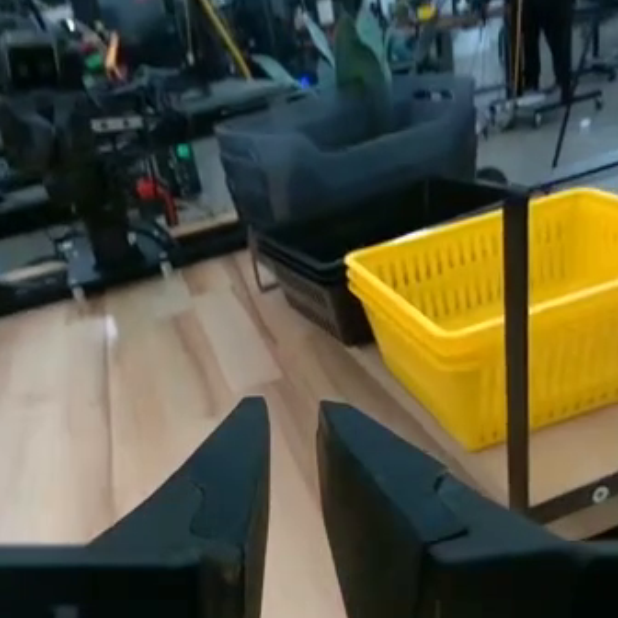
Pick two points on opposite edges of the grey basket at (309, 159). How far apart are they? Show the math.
True size ≈ 21.9 cm
Edge pixels: (226, 175), (475, 116)
Apparent size = √((475 - 226)² + (175 - 116)²) = 256 px
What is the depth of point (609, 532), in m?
0.278
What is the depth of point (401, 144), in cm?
47.3
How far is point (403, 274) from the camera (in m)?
0.364
